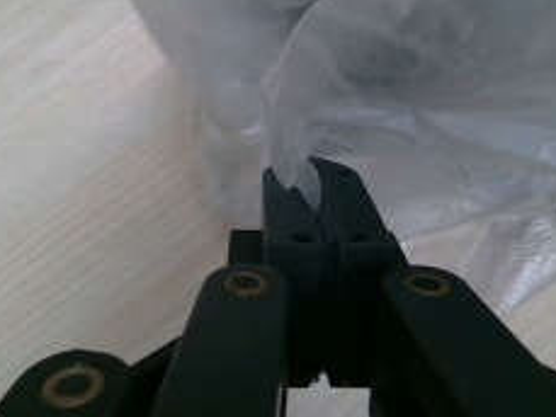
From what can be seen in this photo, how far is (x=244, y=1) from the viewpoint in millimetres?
122

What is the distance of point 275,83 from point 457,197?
0.056 metres

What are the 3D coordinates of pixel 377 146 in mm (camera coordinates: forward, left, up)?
(130, -24, 15)

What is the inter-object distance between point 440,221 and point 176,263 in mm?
66

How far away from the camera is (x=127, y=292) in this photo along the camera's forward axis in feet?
0.400

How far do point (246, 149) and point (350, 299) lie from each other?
4.7 cm

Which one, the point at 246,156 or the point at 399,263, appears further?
the point at 246,156

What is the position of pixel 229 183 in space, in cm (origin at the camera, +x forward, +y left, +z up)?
(12.2, 1.1, 0.6)

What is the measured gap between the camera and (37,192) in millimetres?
120

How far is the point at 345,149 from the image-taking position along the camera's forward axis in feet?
0.416

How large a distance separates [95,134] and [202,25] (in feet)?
0.118

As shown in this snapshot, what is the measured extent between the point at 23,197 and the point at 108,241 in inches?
0.85

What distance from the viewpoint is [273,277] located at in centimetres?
7.8

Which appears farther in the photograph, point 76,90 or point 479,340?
point 76,90

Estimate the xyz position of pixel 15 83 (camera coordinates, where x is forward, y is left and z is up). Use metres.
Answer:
(0.122, 0.062, 0.030)

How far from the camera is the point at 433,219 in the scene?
131 mm

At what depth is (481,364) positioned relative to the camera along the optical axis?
0.198 ft

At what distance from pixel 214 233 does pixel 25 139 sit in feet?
0.162

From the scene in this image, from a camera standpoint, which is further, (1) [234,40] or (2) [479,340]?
(1) [234,40]

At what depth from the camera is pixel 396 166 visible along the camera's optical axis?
131 millimetres

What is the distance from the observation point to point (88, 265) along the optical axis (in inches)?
4.76
